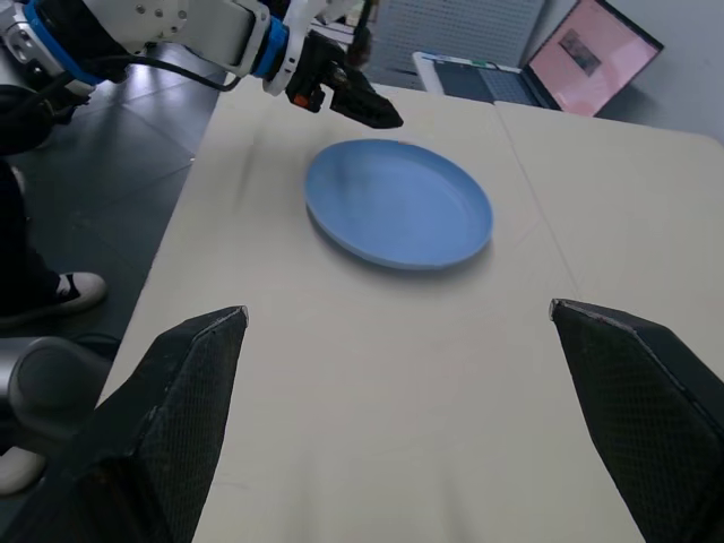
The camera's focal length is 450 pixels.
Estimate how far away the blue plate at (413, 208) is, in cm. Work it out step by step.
Physical span ≈ 17.6 cm
Opposite edges: (306, 185), (492, 225)
Span in the image = √((492 − 306)² + (225 − 185)²) = 190 px
Depth = focal length × physical span ÷ span in the image = 450 × 17.6 ÷ 190 = 41.7 cm
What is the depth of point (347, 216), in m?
0.400
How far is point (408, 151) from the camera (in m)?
0.476
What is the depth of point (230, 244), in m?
0.368
